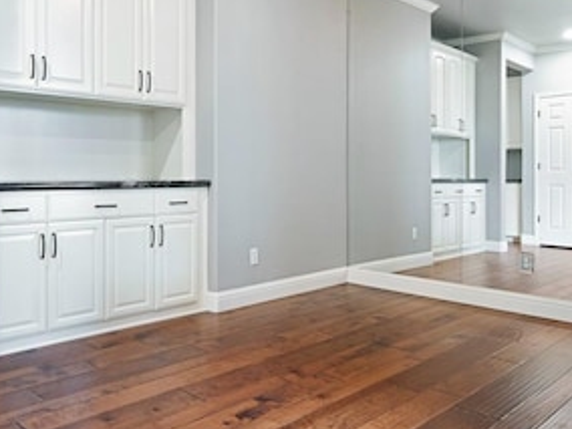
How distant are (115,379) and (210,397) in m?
0.49

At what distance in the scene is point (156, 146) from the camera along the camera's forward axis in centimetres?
402

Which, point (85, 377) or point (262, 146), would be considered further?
point (262, 146)

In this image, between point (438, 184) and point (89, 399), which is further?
point (438, 184)

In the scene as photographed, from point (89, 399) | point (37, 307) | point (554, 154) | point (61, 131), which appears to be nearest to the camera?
point (89, 399)

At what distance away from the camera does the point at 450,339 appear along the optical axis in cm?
328

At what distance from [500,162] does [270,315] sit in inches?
84.1

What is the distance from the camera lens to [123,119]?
3.84 m

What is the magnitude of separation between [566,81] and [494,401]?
2623 millimetres

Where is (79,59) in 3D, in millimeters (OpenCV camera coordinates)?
(-1242, -930, 3096)

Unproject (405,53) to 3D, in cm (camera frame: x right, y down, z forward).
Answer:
(98, -137, 463)

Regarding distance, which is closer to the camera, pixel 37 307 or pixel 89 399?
pixel 89 399

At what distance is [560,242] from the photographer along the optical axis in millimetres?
4241

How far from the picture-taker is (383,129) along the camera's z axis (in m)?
4.75

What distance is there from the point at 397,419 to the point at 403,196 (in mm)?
2744

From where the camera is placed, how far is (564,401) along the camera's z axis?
243 cm

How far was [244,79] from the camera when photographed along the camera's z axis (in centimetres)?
379

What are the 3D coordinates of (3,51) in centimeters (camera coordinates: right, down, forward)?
(-153, -88, 275)

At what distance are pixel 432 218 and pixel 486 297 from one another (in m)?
0.77

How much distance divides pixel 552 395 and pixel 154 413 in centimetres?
168

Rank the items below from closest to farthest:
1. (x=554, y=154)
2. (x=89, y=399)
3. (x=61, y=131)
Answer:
(x=89, y=399) < (x=61, y=131) < (x=554, y=154)

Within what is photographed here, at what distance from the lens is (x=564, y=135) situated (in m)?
4.12

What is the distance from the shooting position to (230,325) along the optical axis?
342 centimetres
